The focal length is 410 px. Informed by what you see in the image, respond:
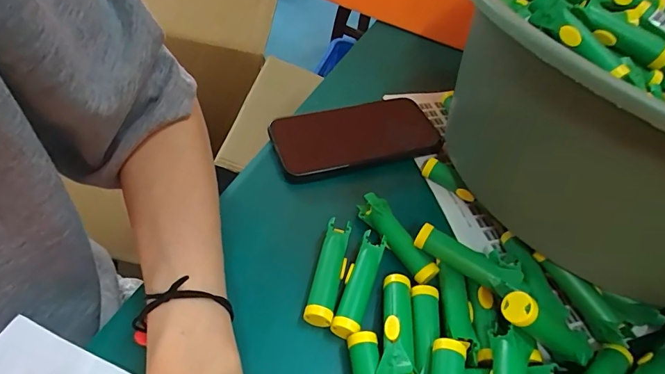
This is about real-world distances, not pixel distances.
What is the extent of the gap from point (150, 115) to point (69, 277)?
0.434 ft

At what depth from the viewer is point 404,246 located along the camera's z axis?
12.42 inches

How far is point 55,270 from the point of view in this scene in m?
0.288

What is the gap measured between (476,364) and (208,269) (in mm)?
181

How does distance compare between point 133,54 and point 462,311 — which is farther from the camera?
point 462,311

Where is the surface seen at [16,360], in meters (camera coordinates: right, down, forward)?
(-0.188, 0.103, 0.242)

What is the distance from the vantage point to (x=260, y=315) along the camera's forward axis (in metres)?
0.295

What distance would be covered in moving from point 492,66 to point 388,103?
6.65 inches

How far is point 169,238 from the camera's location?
0.261 meters

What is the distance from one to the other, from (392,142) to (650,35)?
8.31 inches

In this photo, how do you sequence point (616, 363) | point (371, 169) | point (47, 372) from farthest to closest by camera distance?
point (371, 169) → point (616, 363) → point (47, 372)

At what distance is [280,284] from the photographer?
307 mm

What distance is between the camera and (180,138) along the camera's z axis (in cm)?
30.2

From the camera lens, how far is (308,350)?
0.928ft

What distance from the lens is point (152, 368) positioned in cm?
22.3

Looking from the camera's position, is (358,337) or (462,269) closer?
(358,337)

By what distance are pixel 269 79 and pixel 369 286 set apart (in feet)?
2.183

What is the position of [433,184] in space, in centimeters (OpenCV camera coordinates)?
(9.3, -0.2, 38.2)

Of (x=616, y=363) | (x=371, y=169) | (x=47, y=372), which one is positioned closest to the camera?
(x=47, y=372)

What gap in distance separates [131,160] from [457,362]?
0.835 feet

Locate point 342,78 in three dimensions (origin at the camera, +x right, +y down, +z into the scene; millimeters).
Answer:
(15, -156, 590)

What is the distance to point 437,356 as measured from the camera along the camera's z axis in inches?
9.88

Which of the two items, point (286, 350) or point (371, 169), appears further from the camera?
point (371, 169)
